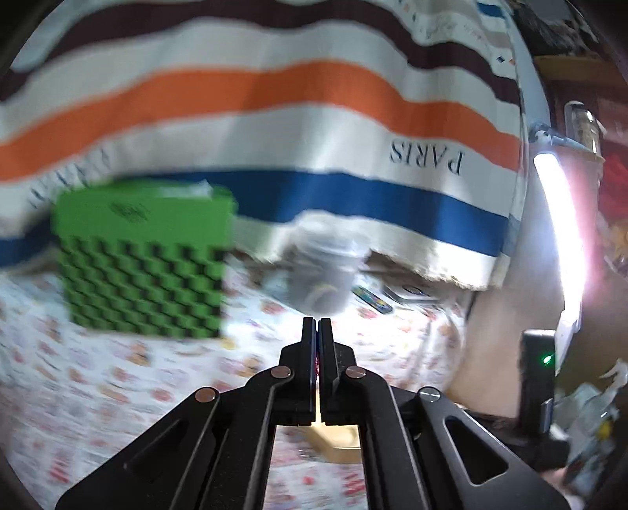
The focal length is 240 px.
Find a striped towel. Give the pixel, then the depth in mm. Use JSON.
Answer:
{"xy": [275, 98], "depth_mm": 242}

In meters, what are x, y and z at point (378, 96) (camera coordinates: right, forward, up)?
(0.083, 0.243, 0.207)

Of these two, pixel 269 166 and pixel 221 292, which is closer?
pixel 221 292

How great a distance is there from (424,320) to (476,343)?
142 mm

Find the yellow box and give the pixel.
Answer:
(334, 439)

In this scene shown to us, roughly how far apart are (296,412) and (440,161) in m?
0.332

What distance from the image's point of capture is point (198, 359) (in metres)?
0.232

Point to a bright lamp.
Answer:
(561, 235)

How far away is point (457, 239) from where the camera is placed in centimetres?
28.9

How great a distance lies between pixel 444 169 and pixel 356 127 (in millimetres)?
133

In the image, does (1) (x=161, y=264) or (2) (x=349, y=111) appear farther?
(2) (x=349, y=111)

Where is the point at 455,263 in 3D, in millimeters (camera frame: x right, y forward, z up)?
(199, 295, -3)

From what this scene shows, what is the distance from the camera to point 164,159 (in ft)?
0.770

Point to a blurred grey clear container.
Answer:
(322, 271)

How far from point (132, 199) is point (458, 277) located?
385mm

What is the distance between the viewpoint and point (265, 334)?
0.252m

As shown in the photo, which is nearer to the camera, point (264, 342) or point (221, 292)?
point (221, 292)

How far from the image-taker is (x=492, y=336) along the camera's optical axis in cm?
33.0

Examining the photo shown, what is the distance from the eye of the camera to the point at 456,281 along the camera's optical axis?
30.1cm

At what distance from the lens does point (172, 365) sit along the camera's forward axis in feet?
0.731

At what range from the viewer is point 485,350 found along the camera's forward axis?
13.34 inches

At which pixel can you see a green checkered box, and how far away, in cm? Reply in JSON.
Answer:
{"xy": [145, 259], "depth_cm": 16.2}
